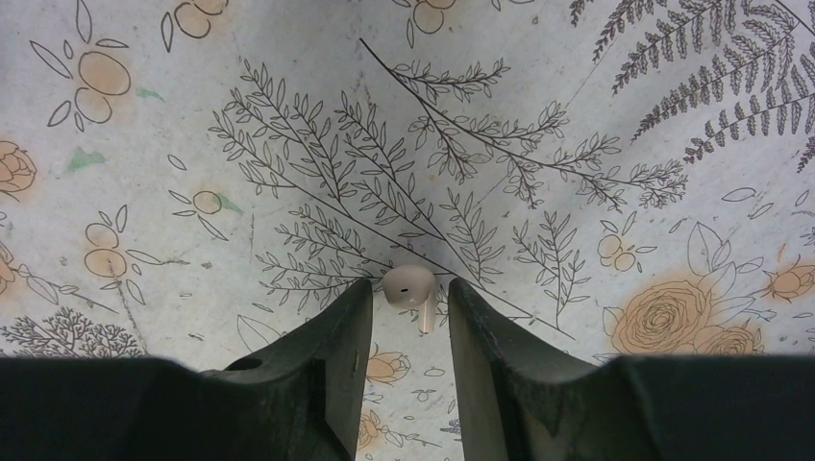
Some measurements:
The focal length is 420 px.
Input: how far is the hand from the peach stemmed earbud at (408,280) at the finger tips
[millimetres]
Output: 2
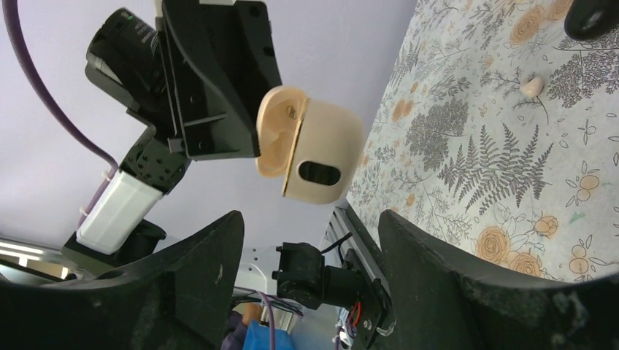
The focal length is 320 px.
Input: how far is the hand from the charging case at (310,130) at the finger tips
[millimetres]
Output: 42
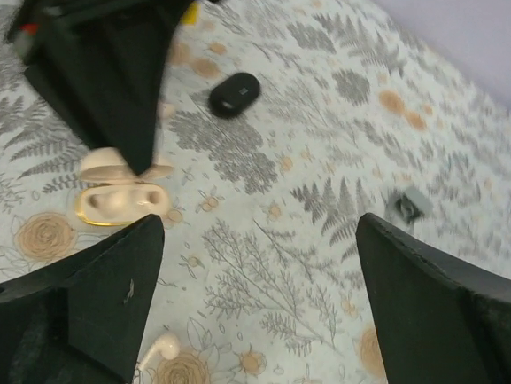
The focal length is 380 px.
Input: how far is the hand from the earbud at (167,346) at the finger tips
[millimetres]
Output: 180
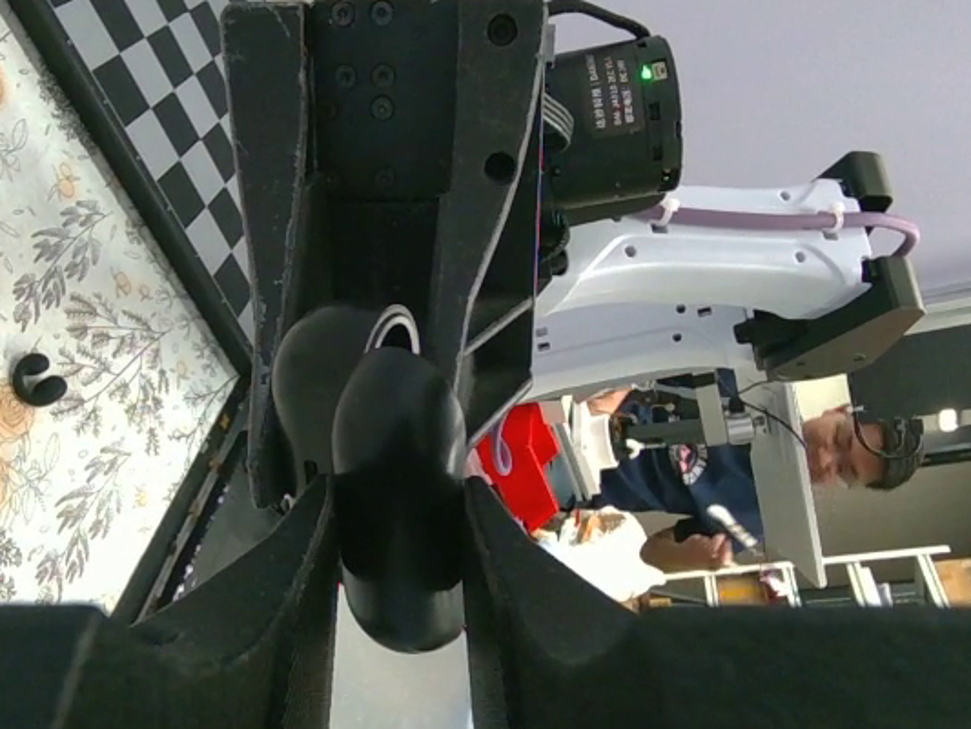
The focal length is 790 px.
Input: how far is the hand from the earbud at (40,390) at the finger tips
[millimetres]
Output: 305
